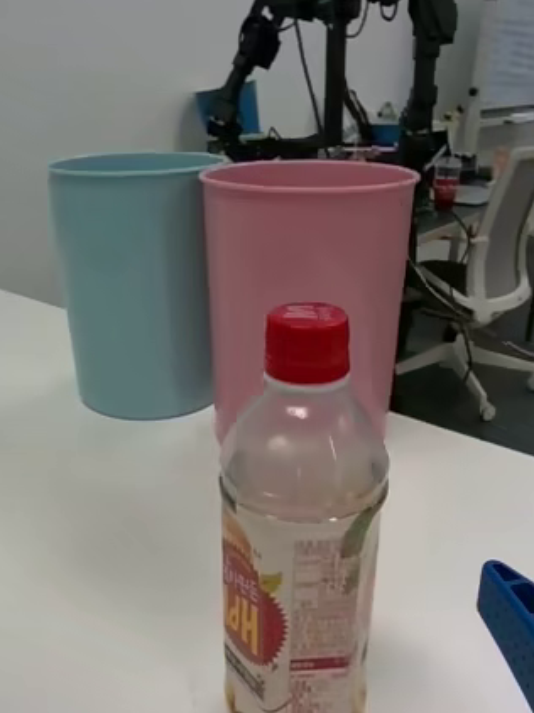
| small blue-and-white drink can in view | false |
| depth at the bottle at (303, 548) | 245mm |
